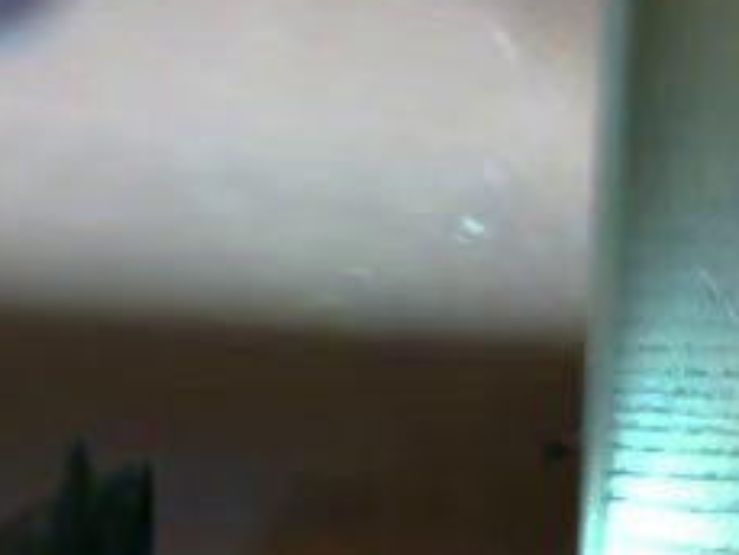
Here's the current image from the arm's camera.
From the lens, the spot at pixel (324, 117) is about 18.3cm away.
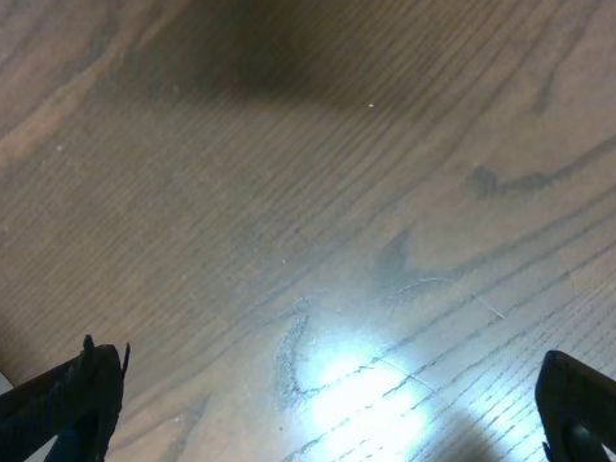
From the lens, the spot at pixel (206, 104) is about 24.6cm away.
